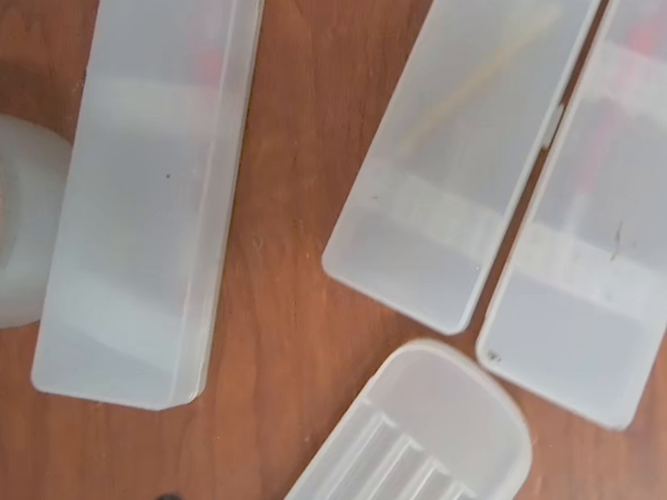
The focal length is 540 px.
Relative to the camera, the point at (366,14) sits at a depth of 10.5 inches.
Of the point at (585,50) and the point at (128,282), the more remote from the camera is the point at (128,282).
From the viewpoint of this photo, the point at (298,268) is 10.8 inches away.
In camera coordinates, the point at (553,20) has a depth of 8.5 inches.
